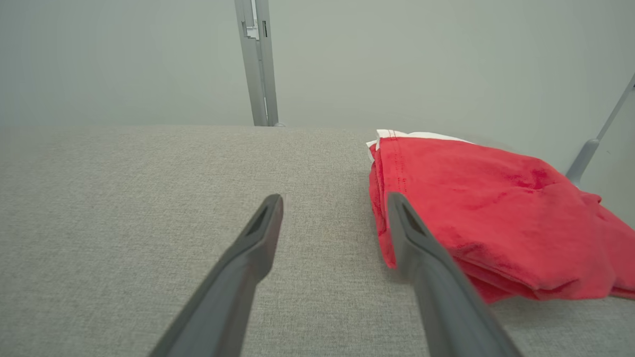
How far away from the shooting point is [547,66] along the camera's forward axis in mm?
627

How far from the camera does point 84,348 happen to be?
6.48 inches

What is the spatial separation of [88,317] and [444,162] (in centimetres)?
29.1

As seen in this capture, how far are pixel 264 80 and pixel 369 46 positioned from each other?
28.6 cm

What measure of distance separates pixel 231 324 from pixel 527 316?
0.695 feet

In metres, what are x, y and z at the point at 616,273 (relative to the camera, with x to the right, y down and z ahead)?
(0.223, 0.071, 0.180)

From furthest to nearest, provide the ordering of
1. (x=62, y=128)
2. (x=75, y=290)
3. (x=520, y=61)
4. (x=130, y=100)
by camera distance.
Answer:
(x=130, y=100)
(x=520, y=61)
(x=62, y=128)
(x=75, y=290)

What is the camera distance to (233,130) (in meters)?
0.44

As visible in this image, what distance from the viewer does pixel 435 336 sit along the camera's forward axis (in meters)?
0.06

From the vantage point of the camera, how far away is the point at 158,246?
0.23 meters

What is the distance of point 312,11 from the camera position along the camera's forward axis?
0.62 m

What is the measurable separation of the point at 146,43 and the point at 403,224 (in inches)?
32.51

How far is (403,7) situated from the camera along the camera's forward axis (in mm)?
595

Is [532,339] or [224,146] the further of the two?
[224,146]

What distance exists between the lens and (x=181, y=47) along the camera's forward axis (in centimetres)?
67.1

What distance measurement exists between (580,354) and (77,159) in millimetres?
539

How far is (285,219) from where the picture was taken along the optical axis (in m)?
0.25

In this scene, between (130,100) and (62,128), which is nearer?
(62,128)

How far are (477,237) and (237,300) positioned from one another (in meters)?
0.15

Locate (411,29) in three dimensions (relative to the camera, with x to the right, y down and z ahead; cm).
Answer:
(22.5, -35.3, 61.7)

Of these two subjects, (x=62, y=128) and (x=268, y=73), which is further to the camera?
(x=268, y=73)

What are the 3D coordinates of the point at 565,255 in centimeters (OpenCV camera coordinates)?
(14.7, 4.6, 14.7)

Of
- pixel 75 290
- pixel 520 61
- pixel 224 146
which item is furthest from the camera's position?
pixel 520 61
